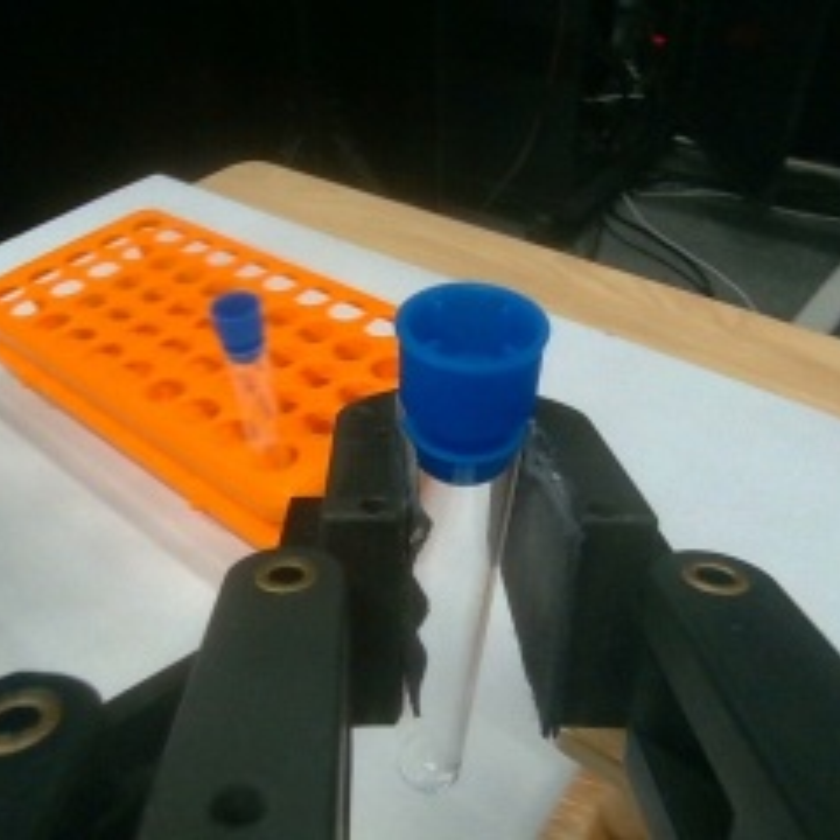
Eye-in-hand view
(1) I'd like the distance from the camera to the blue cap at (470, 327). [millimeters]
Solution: 75 mm.
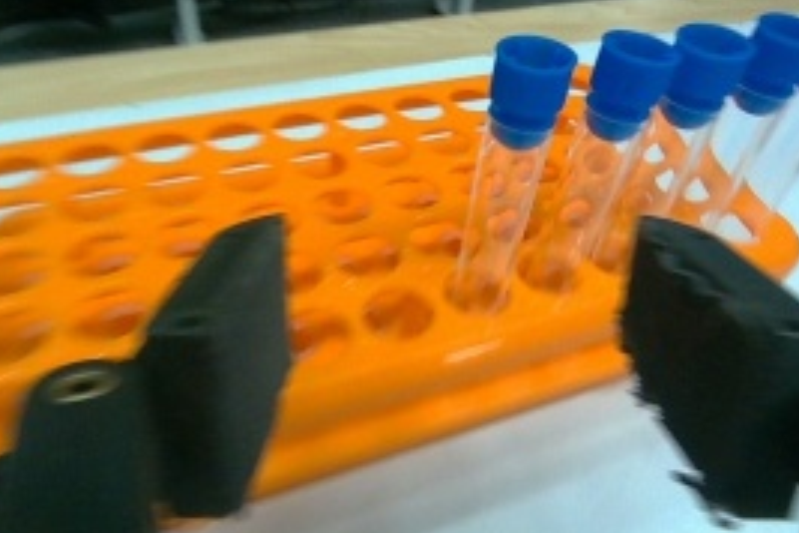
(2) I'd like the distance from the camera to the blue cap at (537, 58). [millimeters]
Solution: 140 mm.
